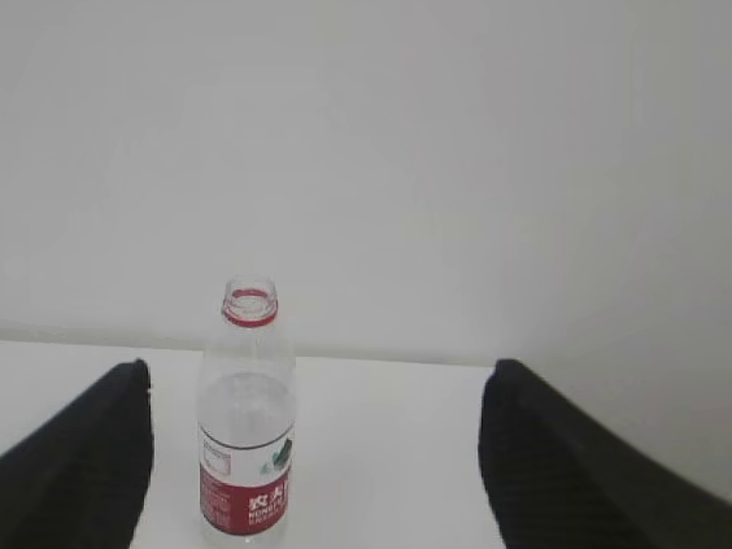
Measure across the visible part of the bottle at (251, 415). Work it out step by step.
True size: about 6.0 cm
Opposite edges: (197, 415), (295, 415)
Size in the image = 295 - 197 = 98 px
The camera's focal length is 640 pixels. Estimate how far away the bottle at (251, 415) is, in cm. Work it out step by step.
Depth = focal length * true size / size in the image = 640 * 6.0 / 98 = 39.2 cm
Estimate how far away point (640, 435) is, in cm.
71.2
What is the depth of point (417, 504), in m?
0.504
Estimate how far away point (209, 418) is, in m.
0.387
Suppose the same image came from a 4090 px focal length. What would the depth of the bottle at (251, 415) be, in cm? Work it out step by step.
Depth = focal length * true size / size in the image = 4090 * 6.0 / 98 = 250.4 cm
